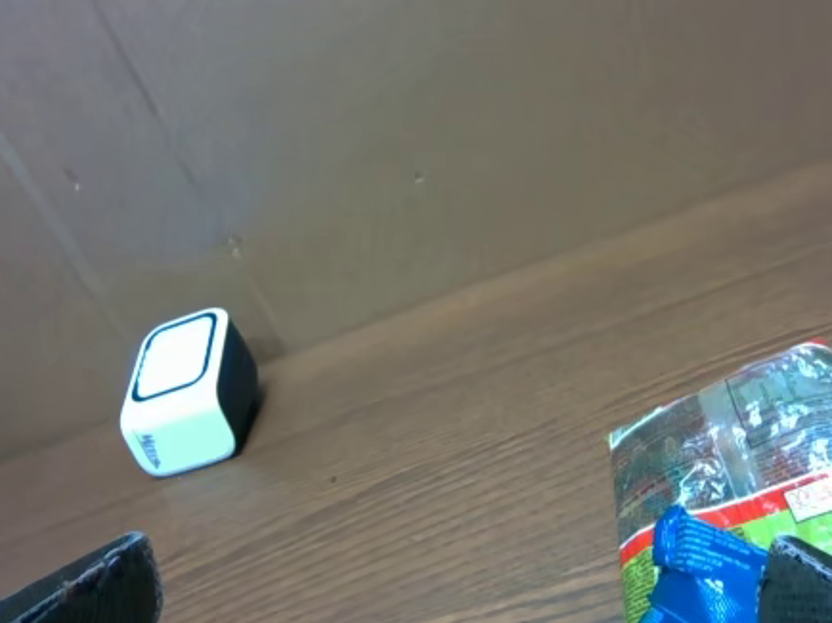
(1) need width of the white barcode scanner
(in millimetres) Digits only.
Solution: 115
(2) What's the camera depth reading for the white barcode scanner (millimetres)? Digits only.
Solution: 488
